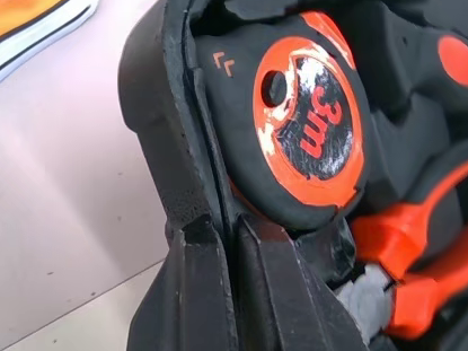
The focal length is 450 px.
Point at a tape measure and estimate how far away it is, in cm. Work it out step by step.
Location: (285, 94)
Opposite edges: (269, 25), (317, 227)
Size in the image = √((317 − 269)² + (227 − 25)²) = 208 px
Real size ≈ 5.3 cm
Depth = focal length × real size / size in the image = 450 × 5.3 / 208 = 11.5 cm
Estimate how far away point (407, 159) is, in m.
0.147
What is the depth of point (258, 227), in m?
0.088
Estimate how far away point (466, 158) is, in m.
0.160
